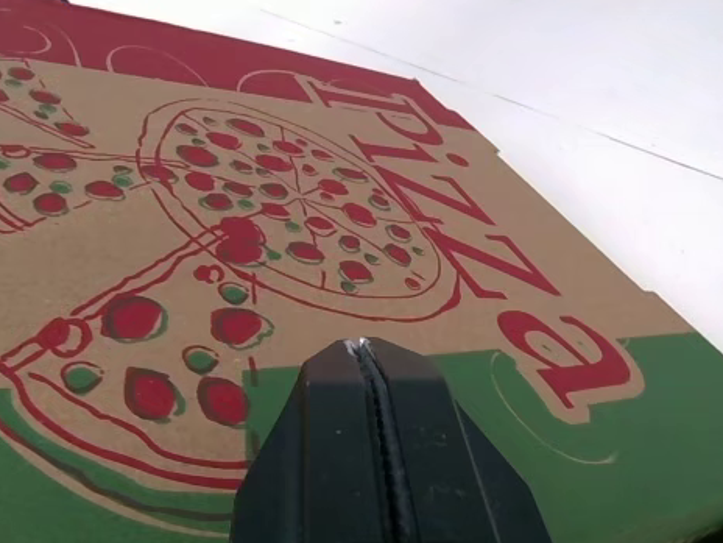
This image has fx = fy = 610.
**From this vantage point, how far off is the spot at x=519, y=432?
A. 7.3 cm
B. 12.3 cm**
B.

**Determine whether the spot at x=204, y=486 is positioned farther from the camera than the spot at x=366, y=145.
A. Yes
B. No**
B.

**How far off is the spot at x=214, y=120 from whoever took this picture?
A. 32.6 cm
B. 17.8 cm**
B.

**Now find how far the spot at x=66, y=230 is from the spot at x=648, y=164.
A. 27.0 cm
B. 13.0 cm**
A.

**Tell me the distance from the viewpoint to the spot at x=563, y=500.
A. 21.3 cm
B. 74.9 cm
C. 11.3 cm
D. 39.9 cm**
C.

